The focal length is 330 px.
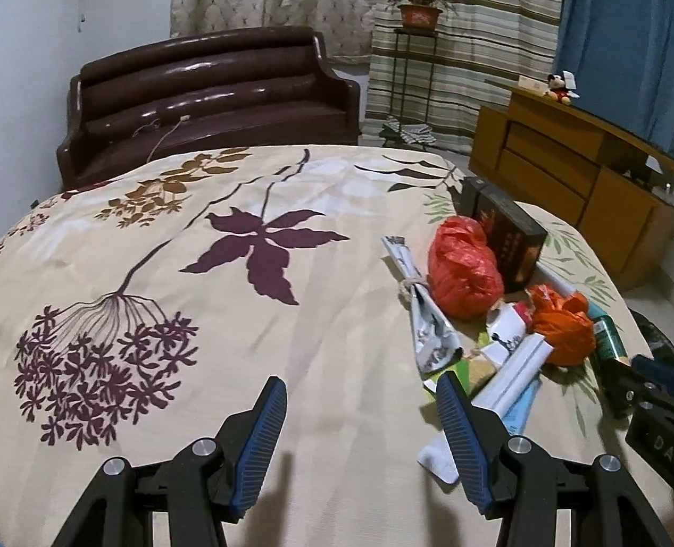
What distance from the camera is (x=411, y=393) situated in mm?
153

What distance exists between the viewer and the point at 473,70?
73.87 inches

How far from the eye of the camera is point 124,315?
0.188m

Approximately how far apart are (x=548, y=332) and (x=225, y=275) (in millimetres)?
210

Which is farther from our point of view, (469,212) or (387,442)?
(469,212)

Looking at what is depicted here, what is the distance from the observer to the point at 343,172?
40.3cm

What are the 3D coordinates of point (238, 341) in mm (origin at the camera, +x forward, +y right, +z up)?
(177, -56, -38)

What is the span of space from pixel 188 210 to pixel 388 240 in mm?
200

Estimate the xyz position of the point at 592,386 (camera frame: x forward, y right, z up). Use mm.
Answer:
(146, 157, -66)

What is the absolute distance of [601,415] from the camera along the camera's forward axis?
13.0 centimetres

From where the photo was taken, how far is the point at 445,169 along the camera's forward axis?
0.445 m

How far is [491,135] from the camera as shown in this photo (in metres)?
1.732

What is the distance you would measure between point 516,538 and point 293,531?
95mm

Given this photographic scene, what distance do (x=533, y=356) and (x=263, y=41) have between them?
253.6 cm

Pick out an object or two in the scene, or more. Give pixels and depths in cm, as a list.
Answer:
- brown sofa (207,99): 180.5 cm
- tubes (507,376): 13.7 cm
- floral tablecloth (154,242): 25.7 cm
- tied printed wrapper (427,322): 18.2 cm

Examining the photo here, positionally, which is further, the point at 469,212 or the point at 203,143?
the point at 203,143

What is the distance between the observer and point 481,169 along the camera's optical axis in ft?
6.296

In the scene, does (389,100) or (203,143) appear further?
(389,100)
